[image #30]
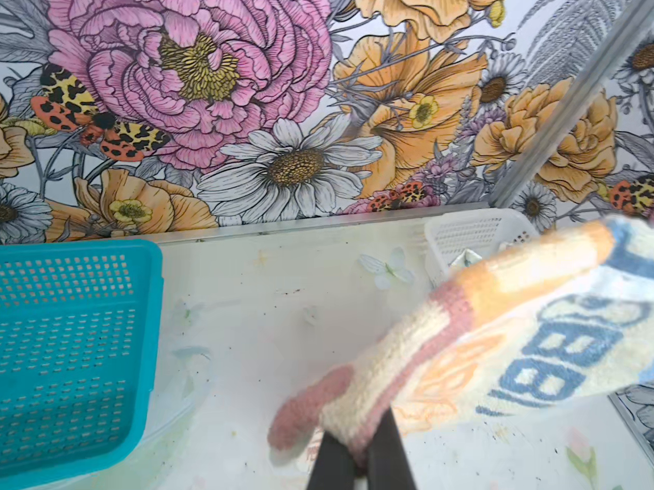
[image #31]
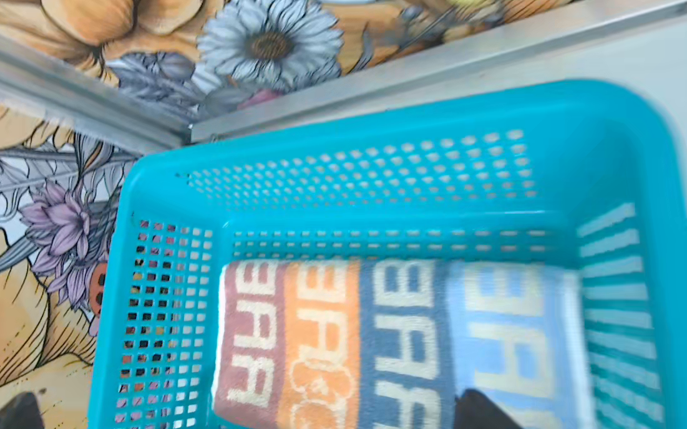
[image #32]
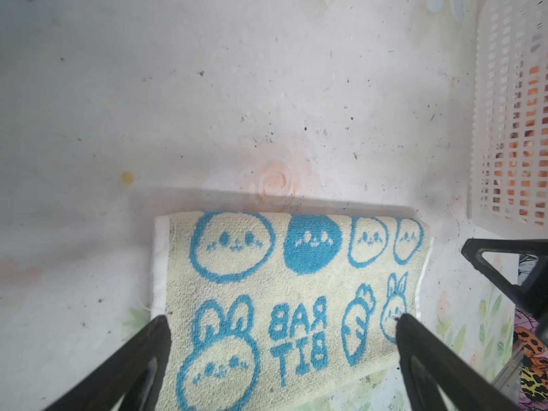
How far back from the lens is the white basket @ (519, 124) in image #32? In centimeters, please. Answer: Roughly 24.8 cm from the viewpoint.
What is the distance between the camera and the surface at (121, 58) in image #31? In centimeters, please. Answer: Estimated at 34.6 cm.
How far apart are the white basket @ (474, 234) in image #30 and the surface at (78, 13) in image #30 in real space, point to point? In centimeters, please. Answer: Close to 71.2 cm.
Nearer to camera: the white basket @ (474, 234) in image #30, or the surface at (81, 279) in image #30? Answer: The closer one is the surface at (81, 279) in image #30.
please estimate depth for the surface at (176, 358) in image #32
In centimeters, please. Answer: Depth: 13.7 cm.
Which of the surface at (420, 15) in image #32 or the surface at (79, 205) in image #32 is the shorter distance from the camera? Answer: Looks like the surface at (79, 205) in image #32.
